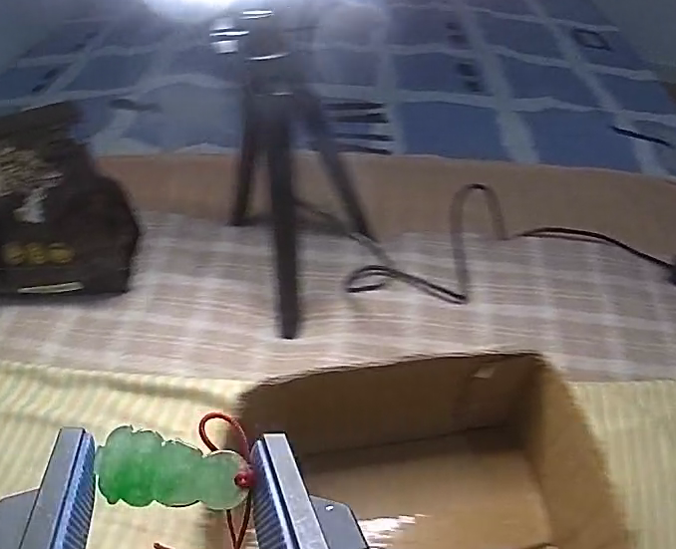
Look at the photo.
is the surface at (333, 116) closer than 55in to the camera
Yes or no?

yes

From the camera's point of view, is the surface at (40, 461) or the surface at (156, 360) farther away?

surface at (156, 360)

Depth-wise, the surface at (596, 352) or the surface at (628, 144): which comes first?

surface at (596, 352)

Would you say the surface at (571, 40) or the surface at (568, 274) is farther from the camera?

surface at (571, 40)

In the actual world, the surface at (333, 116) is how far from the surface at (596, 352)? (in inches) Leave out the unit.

15.4

